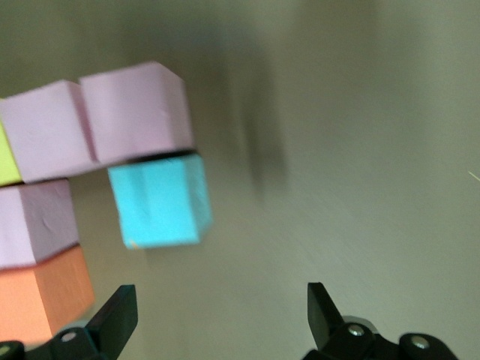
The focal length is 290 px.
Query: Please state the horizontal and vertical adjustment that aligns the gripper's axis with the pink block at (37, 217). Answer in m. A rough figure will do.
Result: left 0.16 m; up 0.02 m
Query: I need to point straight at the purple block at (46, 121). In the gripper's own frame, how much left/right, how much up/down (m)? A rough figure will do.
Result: left 0.13 m; up 0.10 m
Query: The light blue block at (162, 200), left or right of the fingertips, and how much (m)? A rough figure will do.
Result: left 0.05 m
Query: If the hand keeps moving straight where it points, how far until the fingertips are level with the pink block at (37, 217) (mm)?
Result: about 81 mm
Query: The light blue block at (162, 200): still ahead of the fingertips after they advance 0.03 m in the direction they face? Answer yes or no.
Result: yes
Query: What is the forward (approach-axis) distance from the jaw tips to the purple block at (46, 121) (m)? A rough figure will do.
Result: about 0.06 m
